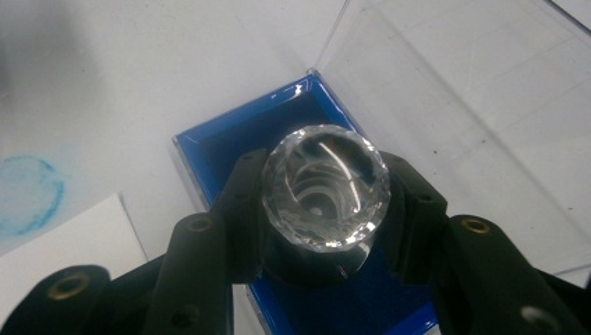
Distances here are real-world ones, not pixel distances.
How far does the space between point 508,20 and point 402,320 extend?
21.8 cm

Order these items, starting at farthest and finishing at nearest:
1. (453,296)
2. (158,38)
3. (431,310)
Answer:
(158,38)
(431,310)
(453,296)

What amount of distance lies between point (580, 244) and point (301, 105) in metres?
0.158

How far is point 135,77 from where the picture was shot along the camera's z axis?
18.7 cm

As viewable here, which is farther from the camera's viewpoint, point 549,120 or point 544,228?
point 549,120

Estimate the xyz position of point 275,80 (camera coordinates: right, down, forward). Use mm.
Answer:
(-12, -54, 188)

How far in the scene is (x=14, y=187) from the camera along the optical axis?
6.20 inches

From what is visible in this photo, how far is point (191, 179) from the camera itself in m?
0.160

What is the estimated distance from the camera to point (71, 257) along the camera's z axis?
0.472 ft

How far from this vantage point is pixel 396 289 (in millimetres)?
128

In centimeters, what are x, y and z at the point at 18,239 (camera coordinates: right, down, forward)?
(-13.5, 3.5, 14.7)

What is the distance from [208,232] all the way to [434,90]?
0.171 meters

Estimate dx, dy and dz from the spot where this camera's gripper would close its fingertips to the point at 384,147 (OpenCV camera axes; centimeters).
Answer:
(4.1, -1.8, 5.8)

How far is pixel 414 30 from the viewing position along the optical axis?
208 millimetres

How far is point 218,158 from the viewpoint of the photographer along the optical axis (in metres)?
0.150

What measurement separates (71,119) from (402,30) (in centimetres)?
21.6

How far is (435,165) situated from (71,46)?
237mm

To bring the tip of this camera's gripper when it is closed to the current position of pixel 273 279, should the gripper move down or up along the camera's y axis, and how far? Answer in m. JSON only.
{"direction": "down", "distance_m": 0.041}

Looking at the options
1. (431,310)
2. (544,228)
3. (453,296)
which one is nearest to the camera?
(453,296)

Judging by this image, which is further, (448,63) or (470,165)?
(448,63)

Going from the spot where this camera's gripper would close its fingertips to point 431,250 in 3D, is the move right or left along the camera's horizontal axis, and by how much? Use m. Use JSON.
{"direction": "right", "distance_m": 0.026}

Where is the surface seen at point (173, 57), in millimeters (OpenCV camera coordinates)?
(-78, -70, 193)

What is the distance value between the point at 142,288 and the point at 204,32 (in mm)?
183

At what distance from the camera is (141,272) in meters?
0.066

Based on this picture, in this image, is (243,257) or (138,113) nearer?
(243,257)

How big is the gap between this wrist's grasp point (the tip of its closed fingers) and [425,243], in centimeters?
4.5

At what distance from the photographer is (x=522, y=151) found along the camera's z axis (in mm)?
172
